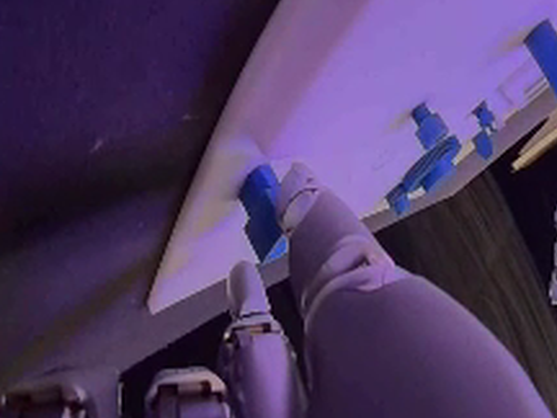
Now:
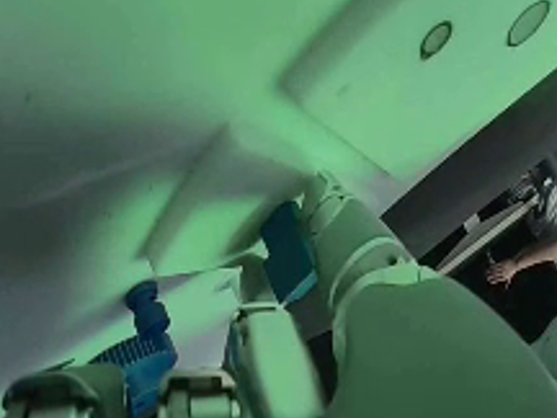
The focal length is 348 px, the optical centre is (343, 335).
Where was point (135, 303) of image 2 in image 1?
[481, 109]
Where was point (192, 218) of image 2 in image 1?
[529, 71]
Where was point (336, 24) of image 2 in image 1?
out of view
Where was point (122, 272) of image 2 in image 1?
[489, 91]
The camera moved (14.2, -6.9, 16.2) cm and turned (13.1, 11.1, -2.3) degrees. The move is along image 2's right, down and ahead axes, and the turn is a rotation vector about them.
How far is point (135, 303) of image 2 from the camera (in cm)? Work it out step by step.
Match in image 1: (481, 109)
Lens distortion: too large to triangulate
Depth ≈ 11.9 cm
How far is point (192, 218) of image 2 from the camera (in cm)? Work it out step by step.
Match in image 1: (529, 71)
Lens distortion: too large to triangulate
Depth ≈ 9.7 cm
